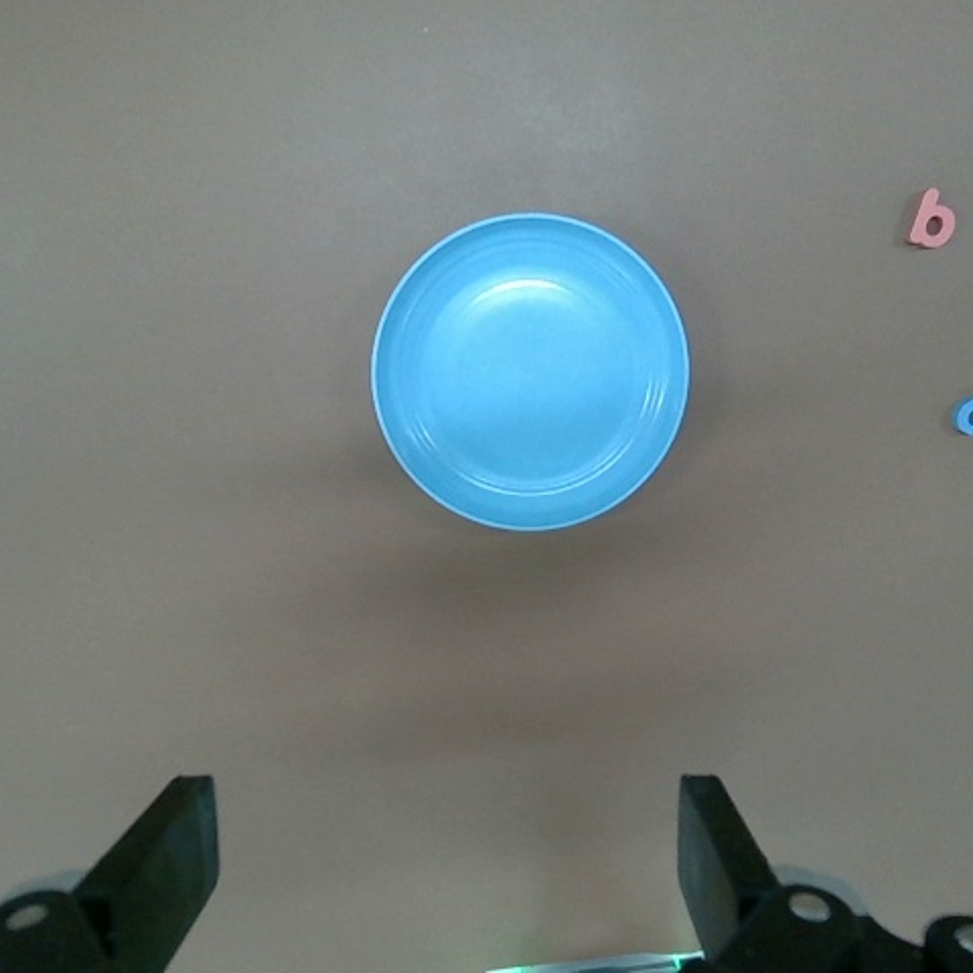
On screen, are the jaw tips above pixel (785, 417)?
no
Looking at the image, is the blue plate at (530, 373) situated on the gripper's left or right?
right
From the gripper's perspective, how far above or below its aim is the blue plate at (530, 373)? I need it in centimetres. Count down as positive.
-11.0
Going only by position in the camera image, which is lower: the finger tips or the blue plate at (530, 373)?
the finger tips
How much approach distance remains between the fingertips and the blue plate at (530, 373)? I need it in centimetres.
35.4
